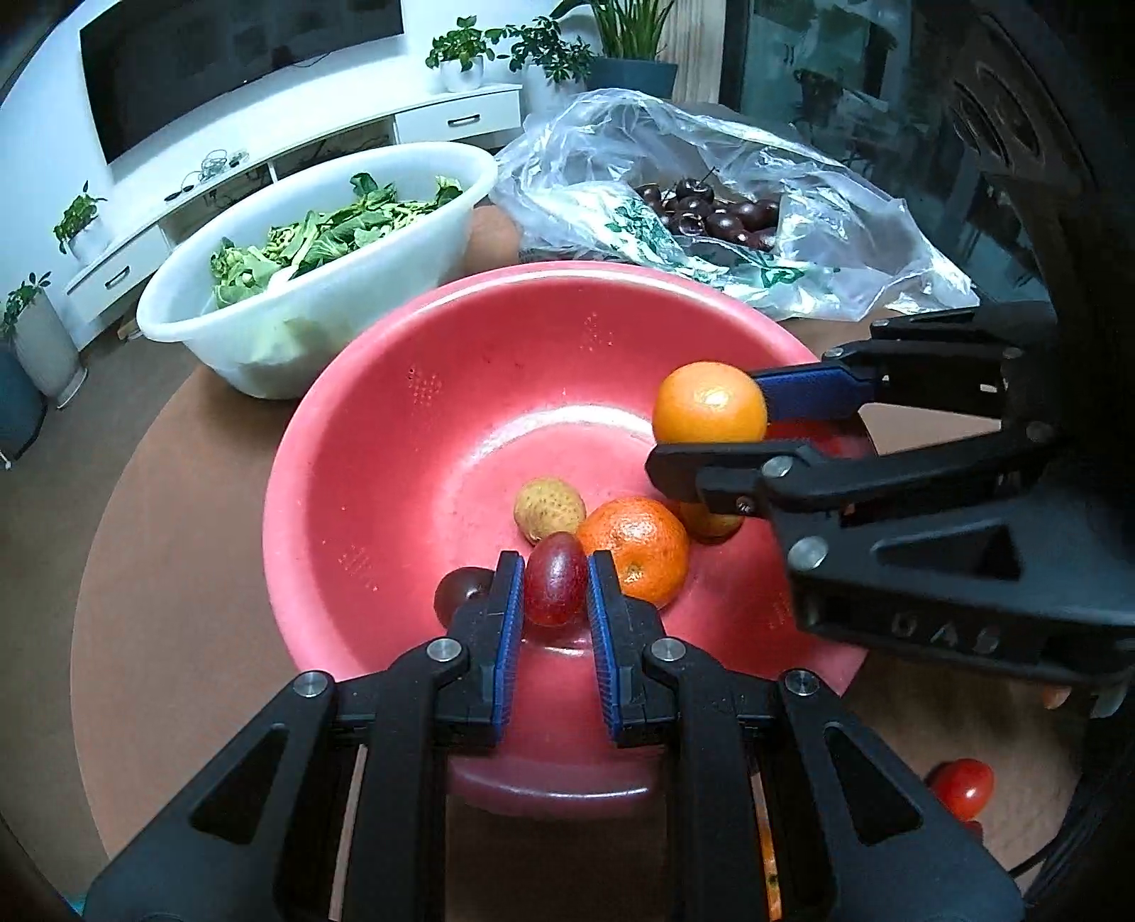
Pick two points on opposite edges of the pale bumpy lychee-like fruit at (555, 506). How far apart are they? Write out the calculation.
Physical size ~ 2.4 cm
Endpoints: (514, 517), (582, 500)
Size in the image = sqrt((582 - 514)**2 + (517 - 500)**2) = 70 px
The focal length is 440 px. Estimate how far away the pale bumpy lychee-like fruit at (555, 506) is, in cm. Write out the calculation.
Distance = focal length * physical size / size in the image = 440 * 2.4 / 70 = 15.1 cm
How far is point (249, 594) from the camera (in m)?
0.15
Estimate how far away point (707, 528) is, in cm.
14.9
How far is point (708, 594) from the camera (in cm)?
14.6
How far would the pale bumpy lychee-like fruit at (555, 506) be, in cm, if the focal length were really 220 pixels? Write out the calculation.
Distance = focal length * physical size / size in the image = 220 * 2.4 / 70 = 7.5 cm
